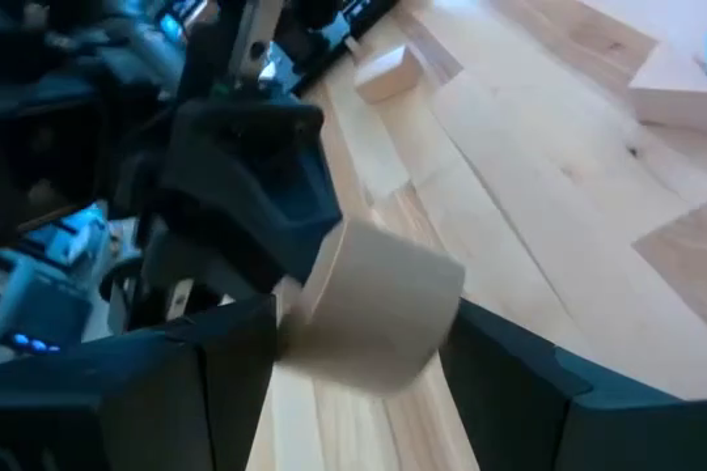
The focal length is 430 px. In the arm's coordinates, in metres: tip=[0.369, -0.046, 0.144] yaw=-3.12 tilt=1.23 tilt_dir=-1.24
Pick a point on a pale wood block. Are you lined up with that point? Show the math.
Pale wood block: at (388, 73)
Spot straight below the gripper: (554, 455)
Gap right in the image ≈ -0.017 m
Gap up in the image ≈ 0.347 m
Image right, in the arm's axes = (cos(yaw), sin(yaw)) = (cos(-3.12), sin(-3.12)) = (-1.000, -0.022)
Image up, in the arm's axes = (-sin(yaw), cos(yaw)) = (0.022, -1.000)
Move = gap right × image right + gap up × image up = -0.017 × (-1.000, -0.022) + 0.347 × (0.022, -1.000) = (0.025, -0.347) m
Goal = tip + move = (0.369, -0.046) + (0.025, -0.347) = (0.394, -0.393) m
Distance to move = √(0.025² + (-0.347)²) = 0.348 m
Lined up (within 0.02 m)? 0.348 ≥ 0.02, so no
